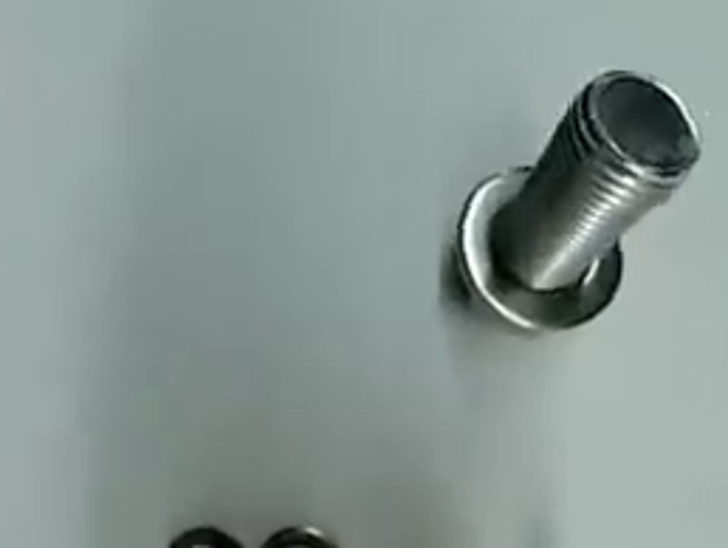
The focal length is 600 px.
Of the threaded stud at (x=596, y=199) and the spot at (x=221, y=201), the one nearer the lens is the threaded stud at (x=596, y=199).
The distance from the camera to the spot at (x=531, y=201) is 0.100 meters.
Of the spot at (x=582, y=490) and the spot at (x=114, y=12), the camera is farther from the spot at (x=114, y=12).
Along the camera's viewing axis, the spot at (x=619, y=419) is 0.129 meters out.
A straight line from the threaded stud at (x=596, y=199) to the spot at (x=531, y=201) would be 0.017 meters long.
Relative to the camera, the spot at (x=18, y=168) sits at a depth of 0.145 meters.
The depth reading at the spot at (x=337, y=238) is 0.140 meters.
